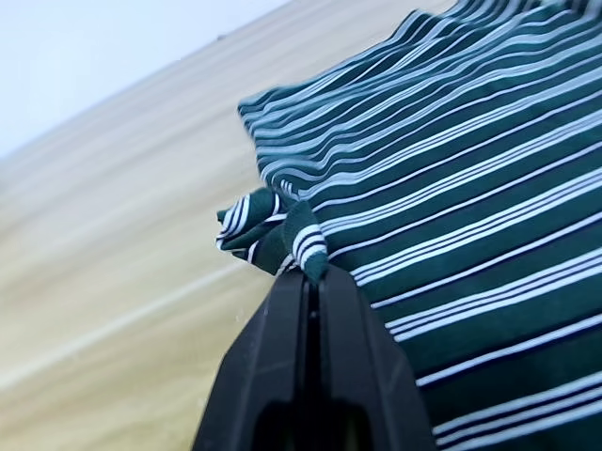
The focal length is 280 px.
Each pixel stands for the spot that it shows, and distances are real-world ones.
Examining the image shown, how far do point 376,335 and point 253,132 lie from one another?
9.60 inches

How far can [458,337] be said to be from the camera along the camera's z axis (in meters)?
0.102

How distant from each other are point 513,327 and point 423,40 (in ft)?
0.857

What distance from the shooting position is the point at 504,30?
8.22 inches

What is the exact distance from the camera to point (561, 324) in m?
0.100

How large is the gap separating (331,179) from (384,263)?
2.54 inches

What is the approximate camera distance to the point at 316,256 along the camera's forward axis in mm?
87

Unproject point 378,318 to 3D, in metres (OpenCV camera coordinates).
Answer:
(0.017, 0.017, 0.066)

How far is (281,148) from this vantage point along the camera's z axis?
21.9 centimetres

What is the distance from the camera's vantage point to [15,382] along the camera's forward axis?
0.560 ft

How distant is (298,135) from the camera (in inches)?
8.91

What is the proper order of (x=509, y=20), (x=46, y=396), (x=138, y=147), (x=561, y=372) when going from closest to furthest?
(x=561, y=372) < (x=46, y=396) < (x=509, y=20) < (x=138, y=147)

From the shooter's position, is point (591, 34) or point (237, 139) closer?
point (591, 34)

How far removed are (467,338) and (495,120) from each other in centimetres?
12.3

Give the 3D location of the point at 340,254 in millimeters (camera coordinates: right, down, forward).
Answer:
(15, 5, 124)

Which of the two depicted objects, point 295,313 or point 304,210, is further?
point 304,210

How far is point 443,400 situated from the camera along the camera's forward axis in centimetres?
9.5

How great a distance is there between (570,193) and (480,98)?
3.44 inches

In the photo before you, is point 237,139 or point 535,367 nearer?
point 535,367

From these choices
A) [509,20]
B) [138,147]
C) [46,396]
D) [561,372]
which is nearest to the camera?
[561,372]

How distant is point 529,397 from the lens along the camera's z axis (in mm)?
94

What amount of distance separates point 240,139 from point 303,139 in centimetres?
8.2

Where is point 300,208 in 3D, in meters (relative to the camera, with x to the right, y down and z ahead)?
(-0.002, -0.015, 0.116)
